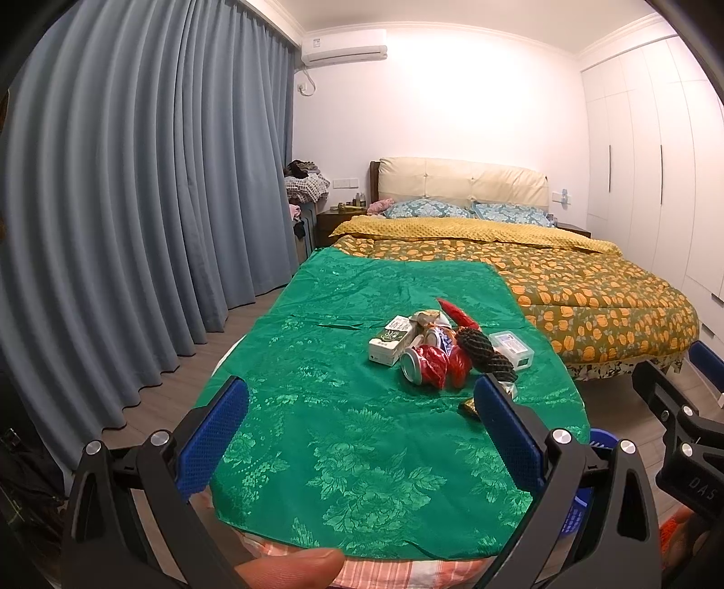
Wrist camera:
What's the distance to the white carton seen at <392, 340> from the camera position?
The white carton seen at <392, 340> sits about 48.4 cm away.

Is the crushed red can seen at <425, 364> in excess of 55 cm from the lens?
No.

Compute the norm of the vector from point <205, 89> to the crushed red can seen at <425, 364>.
That's roughly 185.5 cm.

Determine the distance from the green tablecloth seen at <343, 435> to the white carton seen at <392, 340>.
About 19.6 cm.

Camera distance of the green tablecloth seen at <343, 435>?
Looks like 34.3 cm.

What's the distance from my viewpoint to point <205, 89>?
Depth: 108.8 cm.

